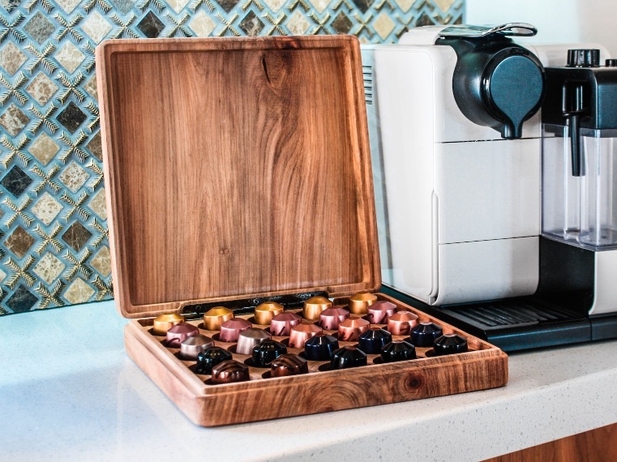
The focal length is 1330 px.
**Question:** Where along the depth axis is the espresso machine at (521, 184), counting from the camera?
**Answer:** 1128 mm

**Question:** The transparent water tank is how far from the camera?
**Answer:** 1103 mm

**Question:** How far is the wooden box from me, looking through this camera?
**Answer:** 1144 mm

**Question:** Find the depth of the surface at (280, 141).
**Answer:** 1156 mm

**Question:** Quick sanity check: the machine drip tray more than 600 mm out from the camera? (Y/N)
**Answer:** Y

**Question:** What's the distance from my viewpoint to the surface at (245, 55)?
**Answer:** 1141 mm

